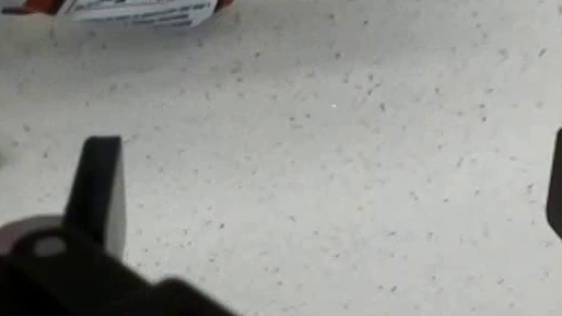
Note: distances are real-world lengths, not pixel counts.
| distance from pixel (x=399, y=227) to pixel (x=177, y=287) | 0.252 m |
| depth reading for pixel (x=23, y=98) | 0.282 m |
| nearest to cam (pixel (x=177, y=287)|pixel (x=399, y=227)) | pixel (x=177, y=287) |
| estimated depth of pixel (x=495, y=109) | 0.304 m |
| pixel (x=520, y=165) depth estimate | 0.325 m |
